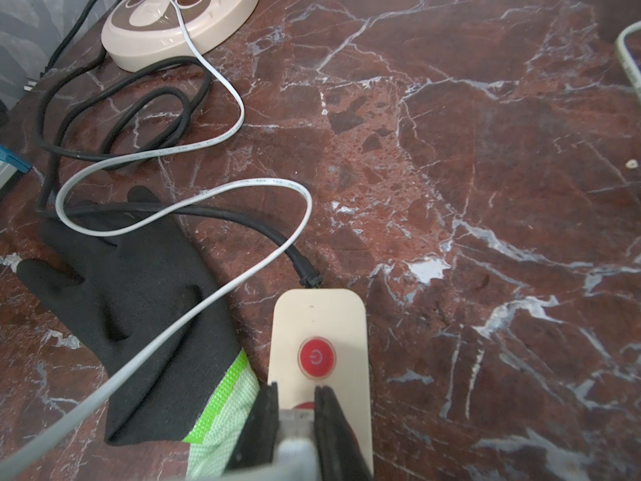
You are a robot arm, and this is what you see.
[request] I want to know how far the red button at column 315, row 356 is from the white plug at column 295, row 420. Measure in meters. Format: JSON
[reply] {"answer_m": 0.05}
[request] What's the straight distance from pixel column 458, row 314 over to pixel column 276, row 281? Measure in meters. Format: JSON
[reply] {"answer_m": 0.10}
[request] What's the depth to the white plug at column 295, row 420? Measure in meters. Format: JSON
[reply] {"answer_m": 0.07}
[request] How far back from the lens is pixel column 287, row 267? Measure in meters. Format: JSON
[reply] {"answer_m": 0.18}
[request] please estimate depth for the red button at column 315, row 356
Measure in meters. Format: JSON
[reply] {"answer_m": 0.12}
